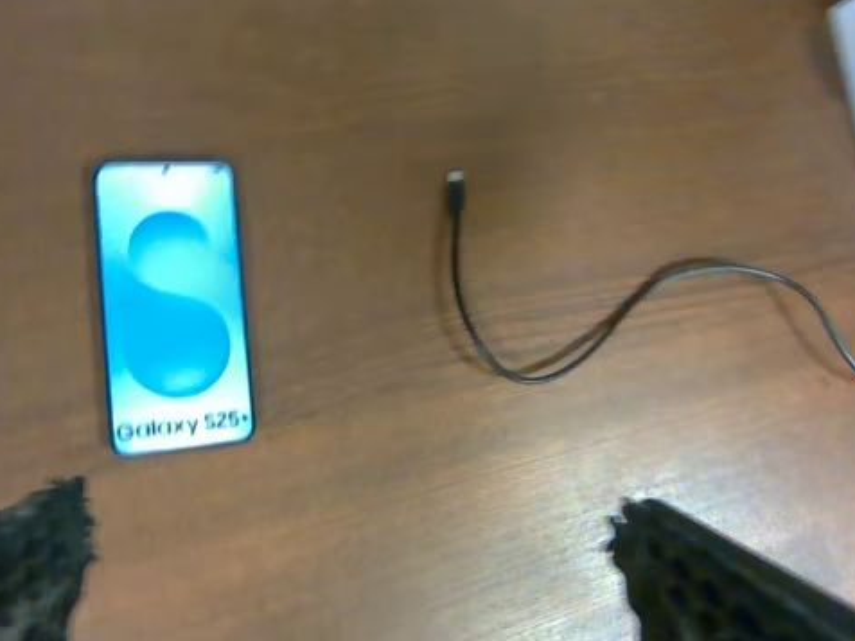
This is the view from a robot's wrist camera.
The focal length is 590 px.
the phone width estimate (cm): 7.5
the phone longest dimension (cm): 16.2
the phone depth value (cm): 31.8
